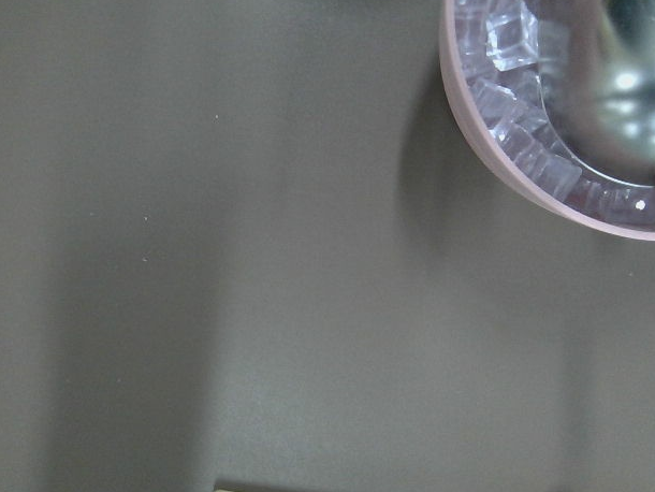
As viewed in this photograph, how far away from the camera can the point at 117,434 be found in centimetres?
29.6

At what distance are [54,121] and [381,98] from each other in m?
0.195

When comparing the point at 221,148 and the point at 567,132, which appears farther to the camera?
the point at 221,148

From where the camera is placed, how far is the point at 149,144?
0.293m

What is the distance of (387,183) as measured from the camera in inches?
11.84

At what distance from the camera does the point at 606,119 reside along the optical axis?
0.220 meters

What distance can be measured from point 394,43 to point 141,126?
0.524ft

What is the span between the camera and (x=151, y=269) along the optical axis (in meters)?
0.295

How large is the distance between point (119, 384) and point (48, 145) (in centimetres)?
14.7

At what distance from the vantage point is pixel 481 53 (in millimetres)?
244

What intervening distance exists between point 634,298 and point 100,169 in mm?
334

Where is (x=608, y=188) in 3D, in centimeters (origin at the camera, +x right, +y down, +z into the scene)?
(13.1, -2.7, 23.2)

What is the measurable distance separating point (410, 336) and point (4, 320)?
0.241 metres

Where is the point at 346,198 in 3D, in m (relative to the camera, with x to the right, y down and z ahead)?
(0.011, -0.029, 0.300)

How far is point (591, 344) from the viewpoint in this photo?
30.9 centimetres

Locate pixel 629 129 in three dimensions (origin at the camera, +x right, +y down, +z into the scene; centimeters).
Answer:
(13.0, -5.0, 21.4)

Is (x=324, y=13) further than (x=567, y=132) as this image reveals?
Yes

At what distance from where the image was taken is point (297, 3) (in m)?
0.296

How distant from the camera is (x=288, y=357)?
0.300 meters

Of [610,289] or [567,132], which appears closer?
[567,132]

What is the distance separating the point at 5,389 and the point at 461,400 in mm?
273
